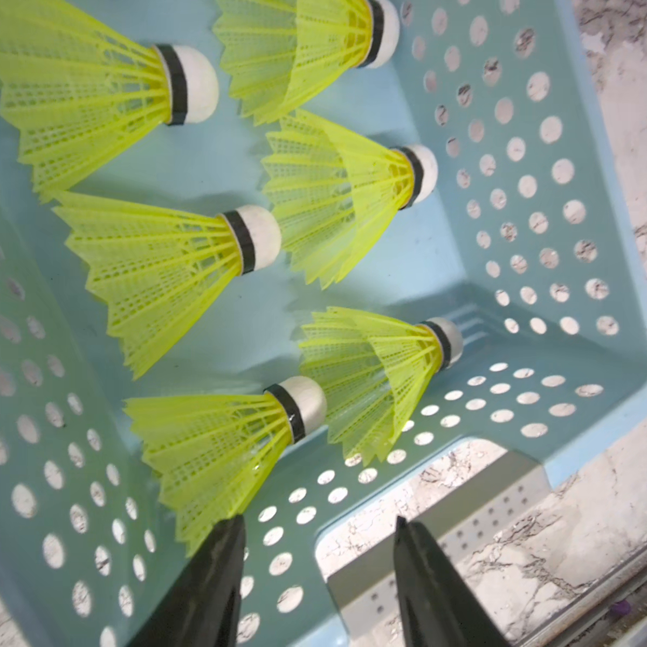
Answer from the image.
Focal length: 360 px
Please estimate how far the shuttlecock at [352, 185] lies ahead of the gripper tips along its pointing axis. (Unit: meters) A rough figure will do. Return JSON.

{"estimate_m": 0.10}

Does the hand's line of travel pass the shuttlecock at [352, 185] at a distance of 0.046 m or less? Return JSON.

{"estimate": false}

